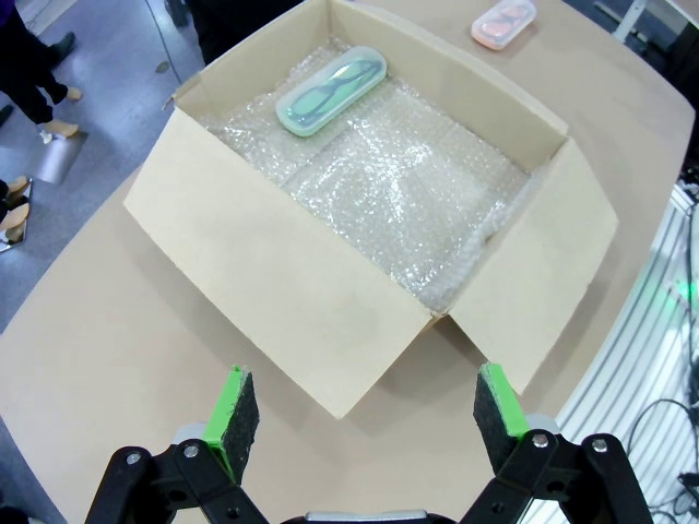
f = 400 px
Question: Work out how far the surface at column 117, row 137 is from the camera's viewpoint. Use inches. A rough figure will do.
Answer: 61 in

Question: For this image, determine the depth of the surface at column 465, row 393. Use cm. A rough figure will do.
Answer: 39 cm

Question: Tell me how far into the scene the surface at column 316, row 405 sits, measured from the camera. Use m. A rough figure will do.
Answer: 0.39 m

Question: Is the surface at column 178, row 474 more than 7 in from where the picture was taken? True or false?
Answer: false

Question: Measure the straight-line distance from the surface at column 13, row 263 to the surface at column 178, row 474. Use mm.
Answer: 2003 mm

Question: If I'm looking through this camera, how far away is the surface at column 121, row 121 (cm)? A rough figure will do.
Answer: 158 cm

